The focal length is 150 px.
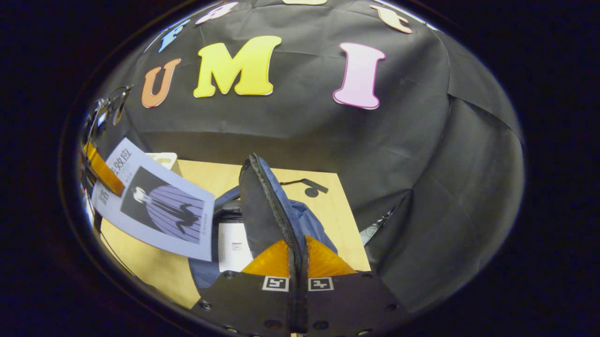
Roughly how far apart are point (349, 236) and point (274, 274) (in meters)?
0.445

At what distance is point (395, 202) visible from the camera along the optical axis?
2.442 feet

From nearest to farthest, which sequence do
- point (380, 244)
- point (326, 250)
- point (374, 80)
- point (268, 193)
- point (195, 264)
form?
1. point (326, 250)
2. point (268, 193)
3. point (195, 264)
4. point (374, 80)
5. point (380, 244)

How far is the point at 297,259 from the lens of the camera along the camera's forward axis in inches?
4.11

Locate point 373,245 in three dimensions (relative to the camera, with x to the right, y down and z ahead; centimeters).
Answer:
(55.1, 50.7, 93.5)

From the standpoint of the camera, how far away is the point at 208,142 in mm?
619

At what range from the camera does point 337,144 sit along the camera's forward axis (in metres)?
0.588

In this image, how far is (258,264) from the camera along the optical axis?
0.298ft

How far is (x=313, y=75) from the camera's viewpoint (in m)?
0.394

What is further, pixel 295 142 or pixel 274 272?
pixel 295 142

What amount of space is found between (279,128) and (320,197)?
34.8 cm

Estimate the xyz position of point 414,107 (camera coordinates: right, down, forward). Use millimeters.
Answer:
(444, -326, 395)

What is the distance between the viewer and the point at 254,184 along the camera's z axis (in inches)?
6.48

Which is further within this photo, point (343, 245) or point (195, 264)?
point (343, 245)

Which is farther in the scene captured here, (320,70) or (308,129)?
(308,129)

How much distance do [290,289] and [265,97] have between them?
0.595 m

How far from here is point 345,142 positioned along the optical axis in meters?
0.575

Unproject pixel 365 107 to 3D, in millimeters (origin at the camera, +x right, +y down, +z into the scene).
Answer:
(237, -299, 440)

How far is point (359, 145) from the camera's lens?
22.56 inches

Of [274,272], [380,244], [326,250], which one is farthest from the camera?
[380,244]

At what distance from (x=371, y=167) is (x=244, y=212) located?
2.036 feet

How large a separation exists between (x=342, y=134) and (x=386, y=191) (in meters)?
0.425

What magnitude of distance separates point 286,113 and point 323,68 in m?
0.237
